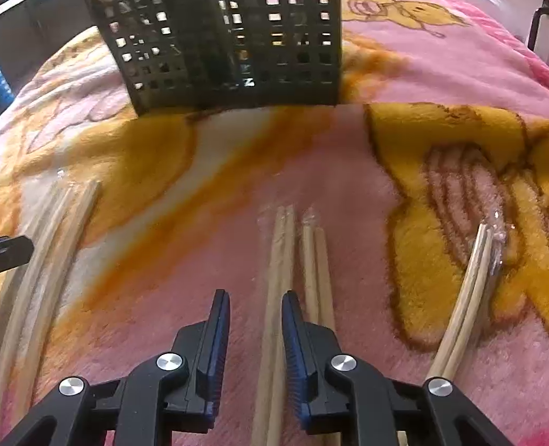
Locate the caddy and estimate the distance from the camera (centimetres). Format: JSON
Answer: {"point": [237, 35], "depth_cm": 18.7}
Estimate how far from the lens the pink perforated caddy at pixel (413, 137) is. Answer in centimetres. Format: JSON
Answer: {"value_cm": null}
